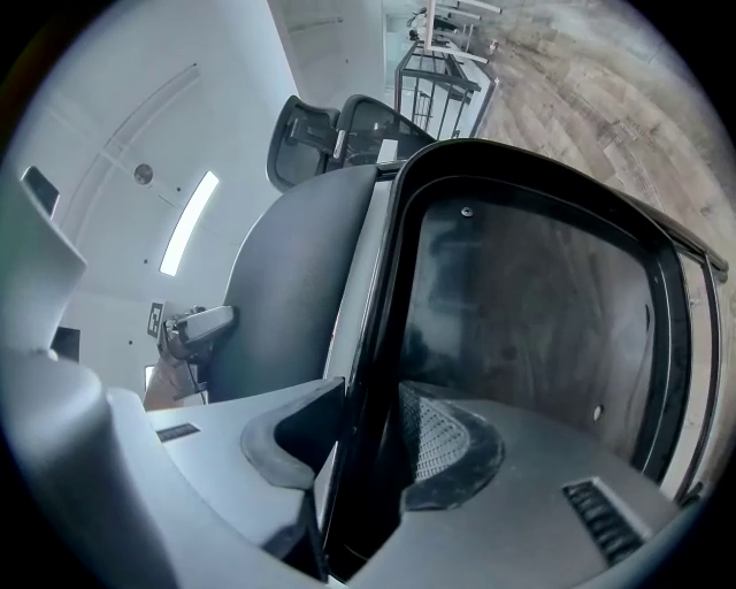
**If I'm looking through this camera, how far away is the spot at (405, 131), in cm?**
45.8 cm.

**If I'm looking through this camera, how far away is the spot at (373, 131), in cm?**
41.9 cm.

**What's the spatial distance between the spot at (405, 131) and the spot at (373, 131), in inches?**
4.9 in.

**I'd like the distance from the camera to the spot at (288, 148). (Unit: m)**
0.343 m.

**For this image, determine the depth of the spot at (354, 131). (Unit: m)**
0.397 m.

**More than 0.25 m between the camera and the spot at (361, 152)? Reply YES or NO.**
YES.

